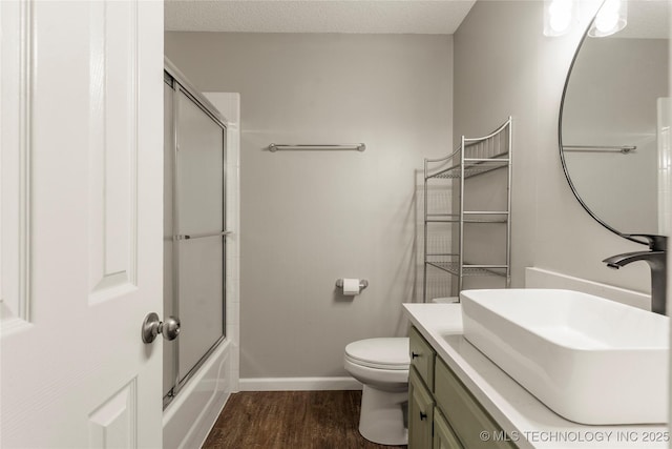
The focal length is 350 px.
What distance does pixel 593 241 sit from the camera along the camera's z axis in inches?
42.8

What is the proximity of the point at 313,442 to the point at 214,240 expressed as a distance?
47.1 inches

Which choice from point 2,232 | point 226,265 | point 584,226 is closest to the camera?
point 2,232

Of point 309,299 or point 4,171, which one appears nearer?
point 4,171

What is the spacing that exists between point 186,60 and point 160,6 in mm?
1786

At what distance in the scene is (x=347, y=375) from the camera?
2.33 meters

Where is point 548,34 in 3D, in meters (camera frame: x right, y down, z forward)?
(0.75, -0.67, 1.23)

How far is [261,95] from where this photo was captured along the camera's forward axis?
231cm

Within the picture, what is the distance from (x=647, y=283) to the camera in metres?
0.92

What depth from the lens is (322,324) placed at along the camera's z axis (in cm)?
233

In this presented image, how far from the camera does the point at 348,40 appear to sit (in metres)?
2.31

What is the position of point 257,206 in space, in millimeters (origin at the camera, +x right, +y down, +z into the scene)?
(-520, -119, 2311)

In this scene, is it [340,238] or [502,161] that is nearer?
[502,161]

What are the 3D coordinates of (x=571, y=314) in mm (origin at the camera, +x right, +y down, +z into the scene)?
(627, 240, 924)

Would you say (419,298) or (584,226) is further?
(419,298)

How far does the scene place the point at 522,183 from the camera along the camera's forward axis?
1487mm

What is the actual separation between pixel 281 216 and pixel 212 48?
1193 mm

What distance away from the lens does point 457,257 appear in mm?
2248

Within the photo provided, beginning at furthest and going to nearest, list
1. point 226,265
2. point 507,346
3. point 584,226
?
point 226,265 → point 584,226 → point 507,346

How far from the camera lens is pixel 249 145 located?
2309 mm

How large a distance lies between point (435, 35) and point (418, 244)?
1.40 m

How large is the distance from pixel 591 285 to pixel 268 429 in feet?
5.48

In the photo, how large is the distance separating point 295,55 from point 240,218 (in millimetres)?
1143
